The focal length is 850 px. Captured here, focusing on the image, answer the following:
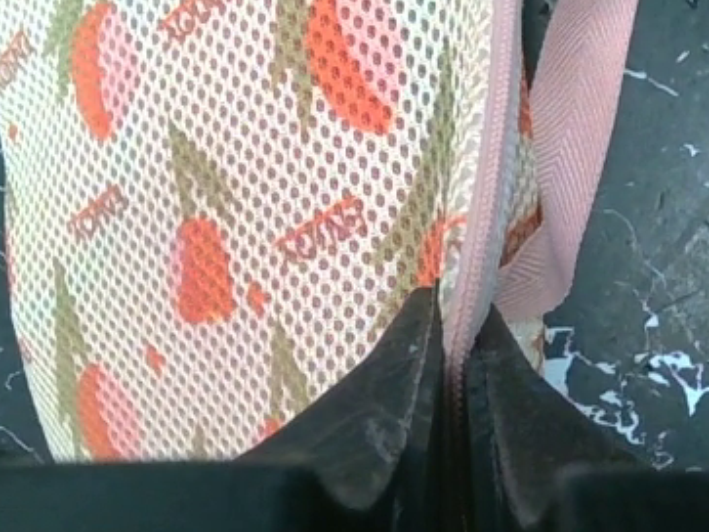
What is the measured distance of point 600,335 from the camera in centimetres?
23.1

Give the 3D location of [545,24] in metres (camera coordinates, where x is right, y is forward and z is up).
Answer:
(0.051, 0.215, 0.064)

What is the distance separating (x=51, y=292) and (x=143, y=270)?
0.034 metres

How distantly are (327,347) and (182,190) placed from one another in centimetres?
4.8

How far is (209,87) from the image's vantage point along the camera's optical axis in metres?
0.178

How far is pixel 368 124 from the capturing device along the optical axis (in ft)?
0.524

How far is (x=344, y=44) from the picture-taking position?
160 millimetres

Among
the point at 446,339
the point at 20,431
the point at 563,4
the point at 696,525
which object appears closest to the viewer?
the point at 696,525

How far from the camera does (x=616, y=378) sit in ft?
0.759

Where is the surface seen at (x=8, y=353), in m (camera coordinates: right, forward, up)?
(-0.100, 0.265, -0.025)

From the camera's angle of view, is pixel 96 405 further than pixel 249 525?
Yes

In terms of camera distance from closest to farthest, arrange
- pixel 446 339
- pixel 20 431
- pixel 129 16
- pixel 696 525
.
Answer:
pixel 696 525 → pixel 446 339 → pixel 129 16 → pixel 20 431

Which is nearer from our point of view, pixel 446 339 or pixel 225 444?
pixel 446 339

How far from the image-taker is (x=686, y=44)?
0.710 ft

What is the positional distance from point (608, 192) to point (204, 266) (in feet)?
0.363

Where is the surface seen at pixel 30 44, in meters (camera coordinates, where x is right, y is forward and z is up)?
(-0.076, 0.208, 0.053)

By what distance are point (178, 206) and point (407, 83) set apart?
0.061 meters

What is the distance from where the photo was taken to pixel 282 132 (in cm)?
17.0

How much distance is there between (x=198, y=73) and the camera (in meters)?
0.180

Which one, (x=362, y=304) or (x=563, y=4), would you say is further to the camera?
(x=563, y=4)

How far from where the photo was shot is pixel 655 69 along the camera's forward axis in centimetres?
21.9

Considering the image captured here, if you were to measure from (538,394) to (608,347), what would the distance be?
145 millimetres

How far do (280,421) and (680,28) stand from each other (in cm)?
14.5
